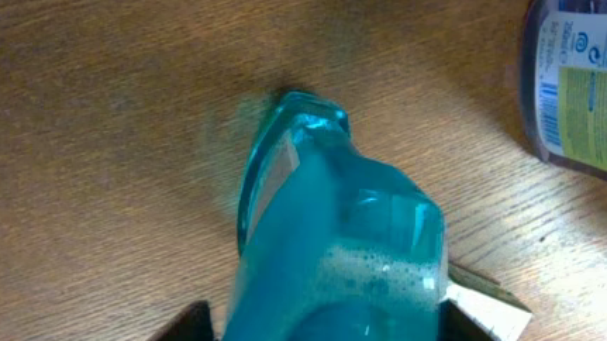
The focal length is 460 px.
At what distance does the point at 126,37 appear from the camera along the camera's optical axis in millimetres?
183

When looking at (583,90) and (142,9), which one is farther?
(142,9)

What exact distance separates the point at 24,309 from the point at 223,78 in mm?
139

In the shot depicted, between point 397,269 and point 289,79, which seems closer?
point 397,269

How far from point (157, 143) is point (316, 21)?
84 millimetres

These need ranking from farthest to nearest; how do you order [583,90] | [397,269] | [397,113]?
[397,113] > [583,90] > [397,269]

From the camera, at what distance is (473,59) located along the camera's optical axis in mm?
197

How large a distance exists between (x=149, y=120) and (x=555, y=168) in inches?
7.43

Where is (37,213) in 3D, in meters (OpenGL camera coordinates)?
(-0.114, -0.018, -0.201)

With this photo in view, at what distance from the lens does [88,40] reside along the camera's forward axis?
0.182 m

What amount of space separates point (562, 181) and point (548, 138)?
4.9cm

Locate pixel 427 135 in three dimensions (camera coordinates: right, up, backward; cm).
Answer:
(5.7, 1.6, -20.5)

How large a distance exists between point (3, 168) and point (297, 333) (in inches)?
6.81

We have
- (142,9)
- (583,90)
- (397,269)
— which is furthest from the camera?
(142,9)

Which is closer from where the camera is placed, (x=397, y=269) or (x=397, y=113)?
(x=397, y=269)

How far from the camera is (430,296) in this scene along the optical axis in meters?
0.079

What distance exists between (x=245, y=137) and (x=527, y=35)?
128 mm

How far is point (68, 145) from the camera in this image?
194 mm

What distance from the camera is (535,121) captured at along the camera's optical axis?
0.186 m

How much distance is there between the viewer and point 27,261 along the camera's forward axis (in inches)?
8.15

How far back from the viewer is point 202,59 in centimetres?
18.8

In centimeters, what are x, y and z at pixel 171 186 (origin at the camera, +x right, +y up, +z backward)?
(-5.7, -0.7, -20.3)

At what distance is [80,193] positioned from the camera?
200 millimetres
